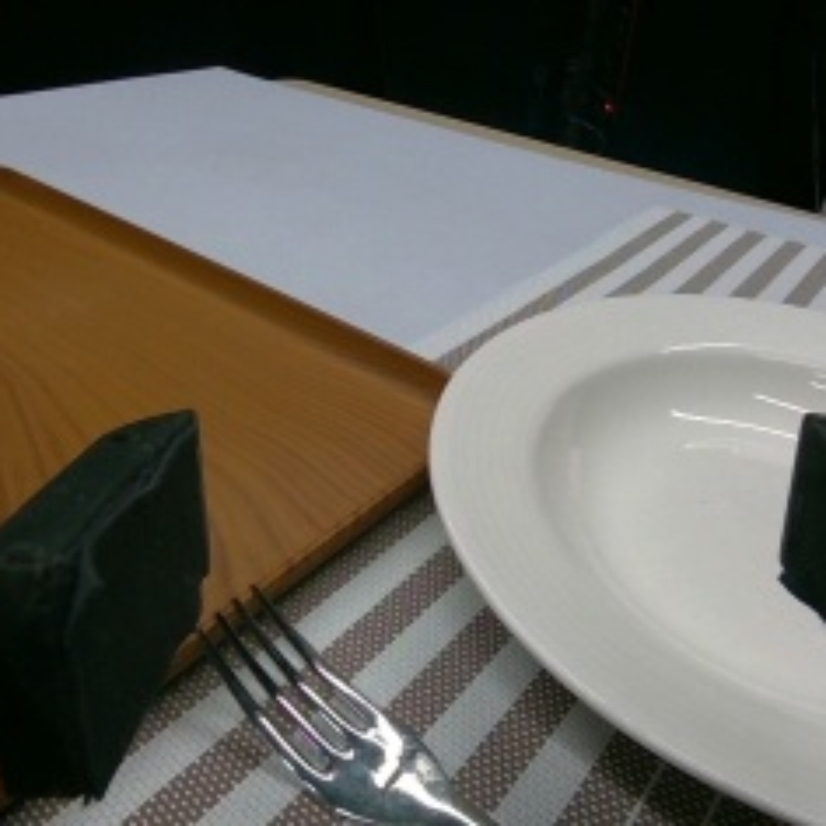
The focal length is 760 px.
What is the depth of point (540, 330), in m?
0.264
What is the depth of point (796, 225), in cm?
46.1
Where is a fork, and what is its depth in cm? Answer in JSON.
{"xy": [362, 761], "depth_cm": 16.6}
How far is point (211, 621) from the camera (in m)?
0.182
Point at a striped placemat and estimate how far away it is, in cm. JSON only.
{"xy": [390, 610], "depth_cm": 20.2}
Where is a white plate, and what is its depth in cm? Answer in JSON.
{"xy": [617, 414], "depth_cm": 25.5}
